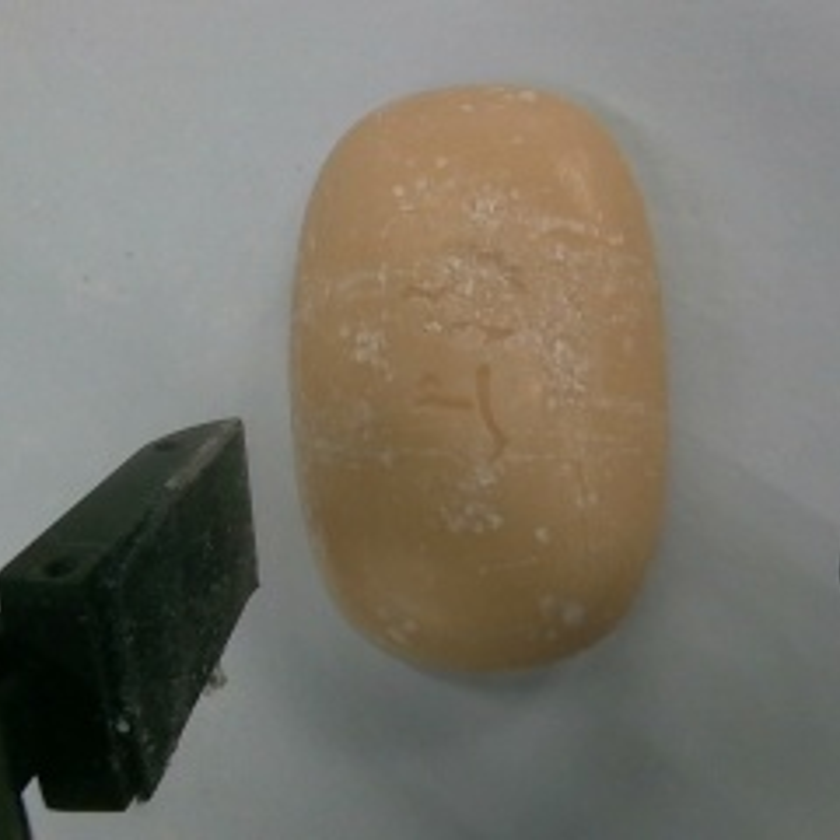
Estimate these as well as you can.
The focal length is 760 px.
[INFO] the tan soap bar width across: 5.5 cm
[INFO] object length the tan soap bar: 8.6 cm
